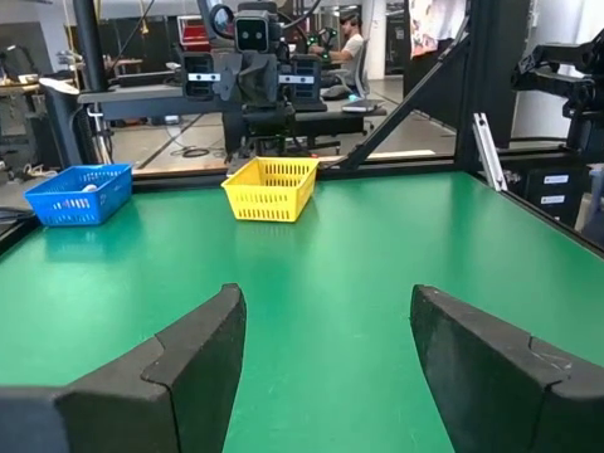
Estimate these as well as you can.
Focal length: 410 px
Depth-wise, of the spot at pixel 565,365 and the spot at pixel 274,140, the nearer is the spot at pixel 565,365.
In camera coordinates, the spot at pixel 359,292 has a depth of 413 millimetres.
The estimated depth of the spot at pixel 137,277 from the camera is 456 millimetres.
